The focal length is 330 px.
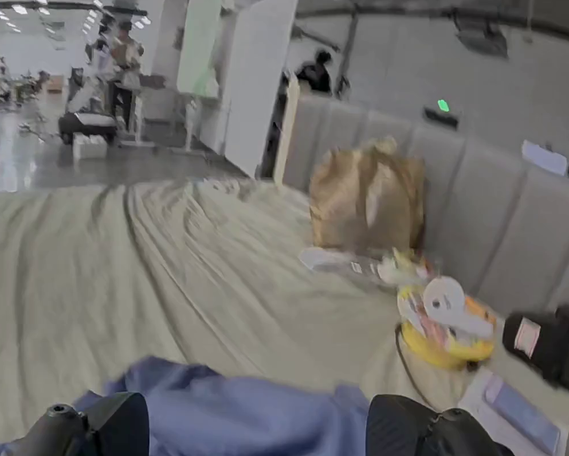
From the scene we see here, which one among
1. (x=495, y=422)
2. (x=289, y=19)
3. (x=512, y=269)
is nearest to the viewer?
(x=495, y=422)

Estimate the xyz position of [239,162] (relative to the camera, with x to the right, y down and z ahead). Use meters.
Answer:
(-0.459, -0.683, 3.304)

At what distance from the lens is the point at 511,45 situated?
4620 millimetres

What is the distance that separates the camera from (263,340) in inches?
16.94

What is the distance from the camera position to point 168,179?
2690 mm

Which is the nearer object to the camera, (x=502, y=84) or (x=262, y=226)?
(x=262, y=226)

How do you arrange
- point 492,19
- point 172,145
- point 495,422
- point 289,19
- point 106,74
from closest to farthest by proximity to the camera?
point 495,422, point 289,19, point 106,74, point 172,145, point 492,19

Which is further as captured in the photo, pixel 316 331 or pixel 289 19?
pixel 289 19

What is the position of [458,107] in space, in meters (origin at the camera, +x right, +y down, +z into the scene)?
(3.451, -2.413, 5.678)

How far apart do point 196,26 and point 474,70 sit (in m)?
5.079

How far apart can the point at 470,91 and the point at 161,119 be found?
569.9 cm

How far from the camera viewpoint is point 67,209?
649 millimetres

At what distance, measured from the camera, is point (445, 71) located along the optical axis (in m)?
5.692

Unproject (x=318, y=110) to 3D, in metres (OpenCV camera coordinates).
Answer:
(0.119, -0.395, 1.055)

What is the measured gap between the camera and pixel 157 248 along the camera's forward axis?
586mm

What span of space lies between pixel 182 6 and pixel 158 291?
607.6 cm

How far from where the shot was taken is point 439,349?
0.438m

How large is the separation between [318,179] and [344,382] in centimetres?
49.2

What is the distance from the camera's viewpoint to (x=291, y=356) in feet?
1.364

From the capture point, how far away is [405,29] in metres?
6.117

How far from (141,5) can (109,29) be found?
3.428 m

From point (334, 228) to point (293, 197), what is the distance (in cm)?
36.9

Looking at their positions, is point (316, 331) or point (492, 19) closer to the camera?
point (316, 331)
